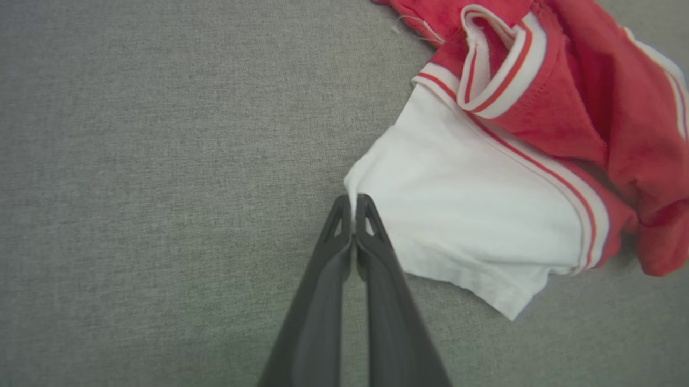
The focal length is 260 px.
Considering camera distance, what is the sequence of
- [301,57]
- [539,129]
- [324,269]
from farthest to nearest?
[301,57] > [539,129] > [324,269]

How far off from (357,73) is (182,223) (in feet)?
0.417

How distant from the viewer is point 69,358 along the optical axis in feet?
0.344

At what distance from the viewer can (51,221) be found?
0.381ft

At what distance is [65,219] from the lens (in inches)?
4.62

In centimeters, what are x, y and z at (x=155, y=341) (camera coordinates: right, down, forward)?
(-8.3, 6.9, 11.2)

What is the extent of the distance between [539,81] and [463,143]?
0.046 m

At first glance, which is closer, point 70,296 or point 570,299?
point 70,296

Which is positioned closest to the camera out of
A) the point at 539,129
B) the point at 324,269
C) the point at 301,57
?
the point at 324,269

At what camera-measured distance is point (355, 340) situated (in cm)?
12.4

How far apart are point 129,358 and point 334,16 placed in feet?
0.708

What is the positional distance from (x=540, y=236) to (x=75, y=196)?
0.233 m

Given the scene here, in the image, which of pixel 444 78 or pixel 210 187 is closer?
pixel 210 187

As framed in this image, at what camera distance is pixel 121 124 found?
0.132 meters

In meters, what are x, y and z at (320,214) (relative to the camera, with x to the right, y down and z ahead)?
(-0.011, 0.015, 0.134)

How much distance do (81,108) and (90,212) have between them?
58 millimetres

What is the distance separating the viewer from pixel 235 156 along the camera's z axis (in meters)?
0.136

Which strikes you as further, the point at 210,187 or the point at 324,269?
the point at 210,187

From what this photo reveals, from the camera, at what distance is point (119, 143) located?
5.09 inches

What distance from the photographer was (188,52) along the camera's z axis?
0.488 ft

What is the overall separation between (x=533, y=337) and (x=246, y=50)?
9.04 inches

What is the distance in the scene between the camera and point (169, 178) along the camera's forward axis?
0.128 meters

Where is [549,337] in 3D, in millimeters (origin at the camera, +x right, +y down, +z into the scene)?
(114, 84, 139)
